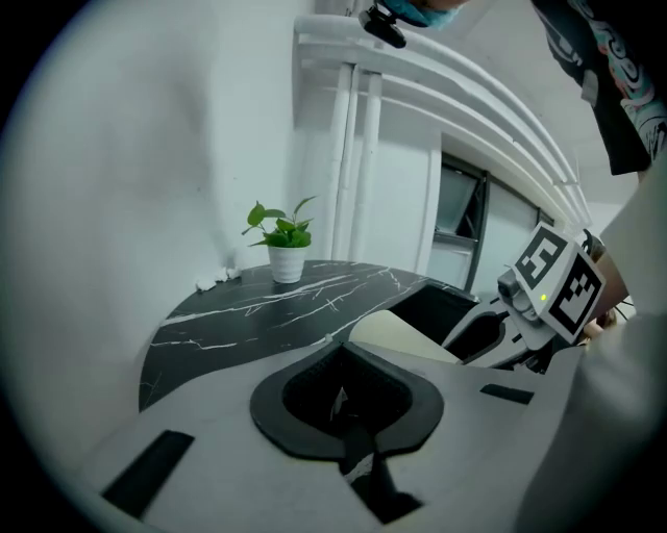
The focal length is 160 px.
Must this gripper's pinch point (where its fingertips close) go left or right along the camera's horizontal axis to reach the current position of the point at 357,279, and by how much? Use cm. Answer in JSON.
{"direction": "right", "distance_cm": 6.3}

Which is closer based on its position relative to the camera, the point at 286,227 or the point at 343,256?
the point at 286,227

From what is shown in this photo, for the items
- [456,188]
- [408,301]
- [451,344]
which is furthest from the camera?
[456,188]

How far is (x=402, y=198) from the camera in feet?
3.314

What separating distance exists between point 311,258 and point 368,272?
472 mm

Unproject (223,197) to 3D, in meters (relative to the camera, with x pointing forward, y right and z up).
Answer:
(0.354, -0.304, 0.188)

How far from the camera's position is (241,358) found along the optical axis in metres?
0.160

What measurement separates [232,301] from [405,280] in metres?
0.518

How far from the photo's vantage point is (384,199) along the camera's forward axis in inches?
39.18

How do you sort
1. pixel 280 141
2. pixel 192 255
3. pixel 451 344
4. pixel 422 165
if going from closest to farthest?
pixel 451 344 < pixel 192 255 < pixel 280 141 < pixel 422 165

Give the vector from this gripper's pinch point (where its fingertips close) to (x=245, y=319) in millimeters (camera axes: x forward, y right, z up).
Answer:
(126, -159, -35)

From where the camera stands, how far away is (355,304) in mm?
332

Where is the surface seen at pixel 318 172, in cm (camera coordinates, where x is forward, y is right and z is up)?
(91.2, -11.0, 60.1)

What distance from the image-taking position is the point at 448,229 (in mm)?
1599

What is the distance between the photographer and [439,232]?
140.3 cm

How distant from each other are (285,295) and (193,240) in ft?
0.781

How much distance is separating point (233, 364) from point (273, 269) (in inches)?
10.57

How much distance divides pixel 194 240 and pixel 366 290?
0.429 m

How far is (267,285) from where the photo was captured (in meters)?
0.375

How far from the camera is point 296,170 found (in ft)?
2.969

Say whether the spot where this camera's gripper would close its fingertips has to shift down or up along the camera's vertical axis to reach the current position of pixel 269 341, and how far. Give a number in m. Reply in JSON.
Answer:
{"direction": "down", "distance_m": 0.052}

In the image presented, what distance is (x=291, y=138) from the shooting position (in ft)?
2.713

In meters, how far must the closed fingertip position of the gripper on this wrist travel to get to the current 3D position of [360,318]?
0.183

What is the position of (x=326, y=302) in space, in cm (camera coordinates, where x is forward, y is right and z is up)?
(33.1, -1.9, -7.7)

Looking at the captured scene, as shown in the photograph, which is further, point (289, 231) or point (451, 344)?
point (289, 231)

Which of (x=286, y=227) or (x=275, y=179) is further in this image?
(x=275, y=179)

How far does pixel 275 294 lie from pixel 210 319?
0.146 m
